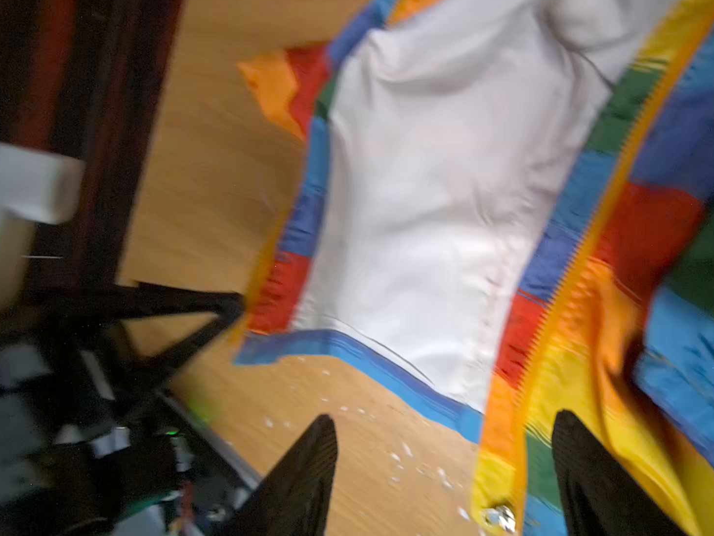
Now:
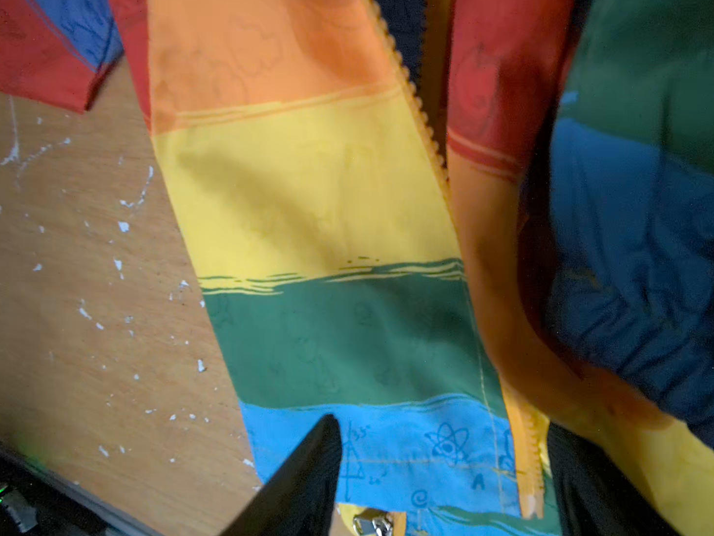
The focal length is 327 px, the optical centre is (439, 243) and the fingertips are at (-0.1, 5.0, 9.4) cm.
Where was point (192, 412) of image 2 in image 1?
[363, 408]
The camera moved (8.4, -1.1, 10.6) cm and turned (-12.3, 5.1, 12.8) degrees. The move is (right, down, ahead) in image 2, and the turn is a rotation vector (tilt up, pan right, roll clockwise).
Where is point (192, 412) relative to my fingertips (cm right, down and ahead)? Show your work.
In image 1: (363, 408)
Lens distortion: small
Corrected for the turn = (363, 408) rotated by (12.3, -5.1, -12.8) degrees = (368, 345)
Parallax in x = 368 − 192 = 176 px
Pixels from centre = 368 − 439 = -71 px
Depth = (focal length × move right − pixels from centre × move ahead) / parallax = (327 × 8.4 − (-71) × 10.6) / 176 = (2746.8 − (-752.6)) / 176 = 3499.4 / 176 = 19.9 cm
Right of the camera ≈ -15.1 cm
Down from the camera ≈ 9.7 cm
From the fingertips = (right, down, depth) − fingertips = (-15.1, 9.7, 19.9) − (-0.1, 5.0, 9.4) = (-15.0, 4.7, 10.5) cm
Between the fingers? no
